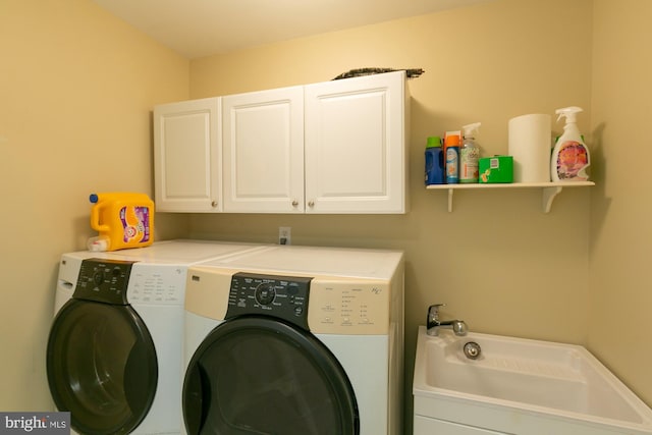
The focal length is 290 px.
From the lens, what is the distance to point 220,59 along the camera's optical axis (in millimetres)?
2094

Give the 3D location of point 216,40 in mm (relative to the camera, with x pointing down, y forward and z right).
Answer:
(-1183, 1922, -731)

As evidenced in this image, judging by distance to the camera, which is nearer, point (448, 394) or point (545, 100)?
point (448, 394)

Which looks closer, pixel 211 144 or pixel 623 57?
pixel 623 57

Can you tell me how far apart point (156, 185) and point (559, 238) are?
2.35 m

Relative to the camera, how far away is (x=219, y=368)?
3.45ft

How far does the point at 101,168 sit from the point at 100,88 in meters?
0.45

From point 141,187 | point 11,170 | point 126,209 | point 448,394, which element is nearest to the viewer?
point 448,394

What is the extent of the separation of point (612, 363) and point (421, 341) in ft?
2.53

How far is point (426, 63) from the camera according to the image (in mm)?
1640

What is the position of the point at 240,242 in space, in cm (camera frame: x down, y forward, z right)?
(18, 201, -59)

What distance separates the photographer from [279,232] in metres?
1.96

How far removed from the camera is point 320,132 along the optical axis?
1531 mm

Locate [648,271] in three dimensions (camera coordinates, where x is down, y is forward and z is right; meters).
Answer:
(0.19, 1.01, 1.13)

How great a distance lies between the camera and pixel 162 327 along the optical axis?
3.79 ft

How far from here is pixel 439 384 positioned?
1394 mm

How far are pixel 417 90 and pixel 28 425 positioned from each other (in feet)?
8.29

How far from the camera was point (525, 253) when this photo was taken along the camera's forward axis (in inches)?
59.2

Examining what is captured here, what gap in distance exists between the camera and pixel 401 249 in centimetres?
171

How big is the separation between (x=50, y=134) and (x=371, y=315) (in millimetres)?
1710

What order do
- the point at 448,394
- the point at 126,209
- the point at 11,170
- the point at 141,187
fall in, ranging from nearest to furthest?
the point at 448,394 → the point at 11,170 → the point at 126,209 → the point at 141,187

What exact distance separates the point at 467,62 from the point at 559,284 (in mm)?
1261

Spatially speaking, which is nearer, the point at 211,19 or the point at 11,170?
the point at 11,170
